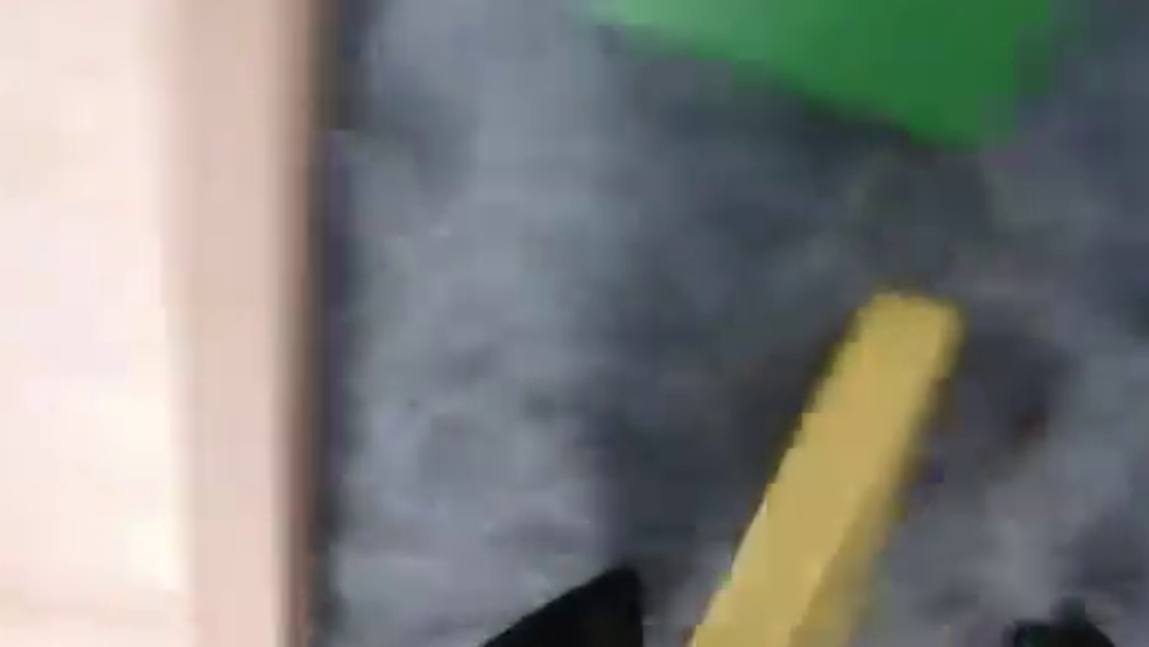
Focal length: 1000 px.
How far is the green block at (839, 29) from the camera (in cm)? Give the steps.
Real size ~ 3.2 cm
Edges: (639, 29), (1050, 29)
Size in the image = 1050 - 639 = 411 px
Distance from the camera = focal length * real size / size in the image = 1000 * 3.2 / 411 = 7.8 cm
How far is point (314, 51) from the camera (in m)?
0.087
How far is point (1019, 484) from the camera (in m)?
0.111
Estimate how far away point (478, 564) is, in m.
0.120
